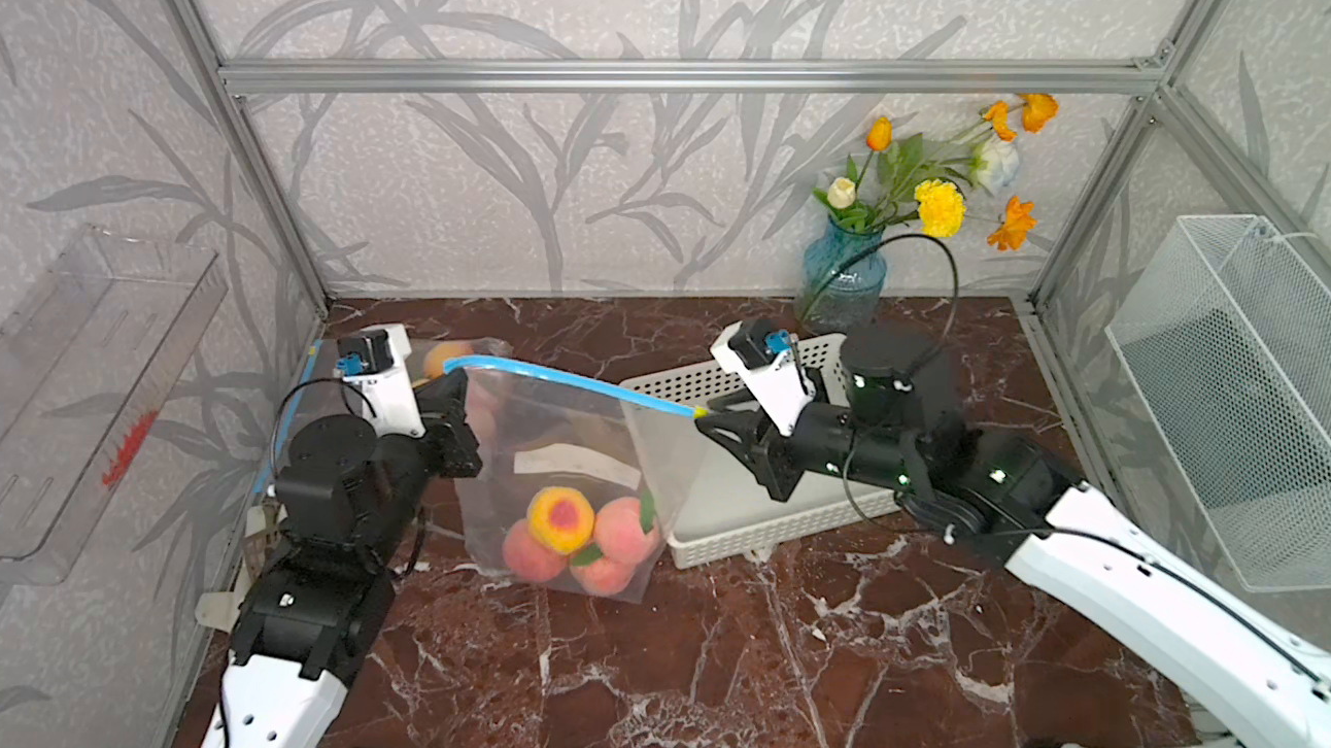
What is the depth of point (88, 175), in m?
0.773
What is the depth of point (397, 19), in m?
0.923
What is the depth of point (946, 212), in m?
0.944
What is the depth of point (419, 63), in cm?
96.4
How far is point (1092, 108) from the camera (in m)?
1.026
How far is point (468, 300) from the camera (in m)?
1.243
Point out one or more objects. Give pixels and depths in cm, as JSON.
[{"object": "orange yellow artificial flowers", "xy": [925, 185], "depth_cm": 94.6}]
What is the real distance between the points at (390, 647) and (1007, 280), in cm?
108.1
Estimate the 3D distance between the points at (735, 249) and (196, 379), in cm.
78.1
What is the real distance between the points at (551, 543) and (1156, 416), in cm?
68.0
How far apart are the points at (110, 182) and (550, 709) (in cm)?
73.7
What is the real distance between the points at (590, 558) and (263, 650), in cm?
41.6
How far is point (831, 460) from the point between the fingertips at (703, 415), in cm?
14.1
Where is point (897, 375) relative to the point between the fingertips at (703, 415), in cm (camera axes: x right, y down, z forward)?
11.5, -3.9, -18.4
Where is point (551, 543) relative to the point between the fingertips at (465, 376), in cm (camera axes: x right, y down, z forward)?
6.6, 18.4, 11.7
